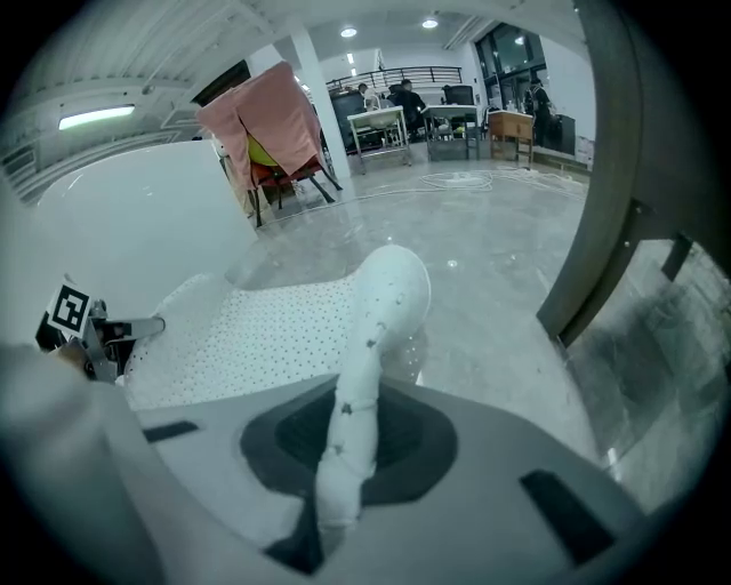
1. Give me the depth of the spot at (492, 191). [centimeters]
60.7cm
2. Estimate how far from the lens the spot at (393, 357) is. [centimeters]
20.9cm
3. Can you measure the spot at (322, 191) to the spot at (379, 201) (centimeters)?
43.4cm
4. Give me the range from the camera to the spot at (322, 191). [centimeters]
98.4cm
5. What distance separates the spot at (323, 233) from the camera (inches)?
24.0in
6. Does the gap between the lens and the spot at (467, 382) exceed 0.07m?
Yes
